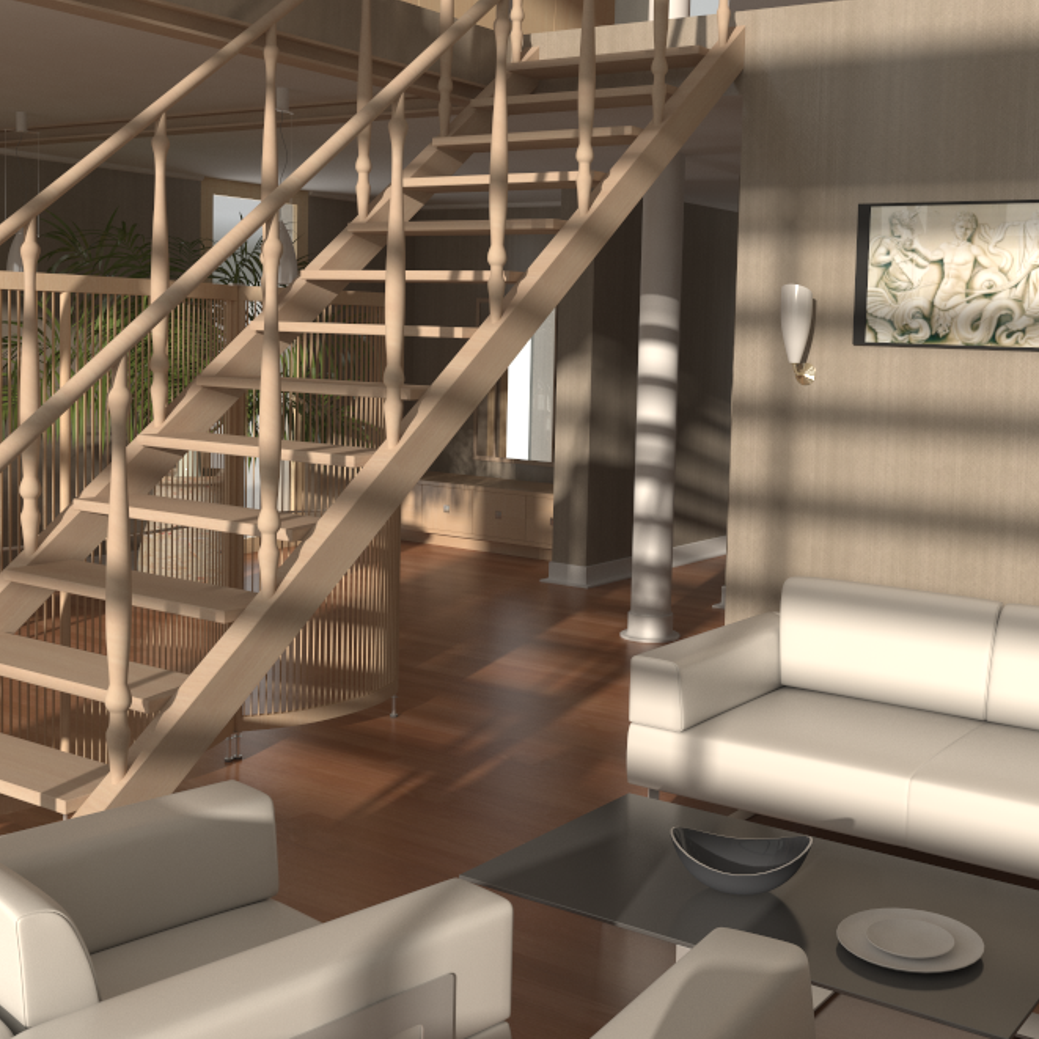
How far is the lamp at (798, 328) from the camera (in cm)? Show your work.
Edges: (798, 284), (799, 384)
True size: about 35.3 cm
Size in the image = sqrt((799 - 798)^2 + (384 - 284)^2) = 100 px
Focal length: about 1390 px
Distance = focal length * true size / size in the image = 1390 * 35.3 / 100 = 490.7 cm
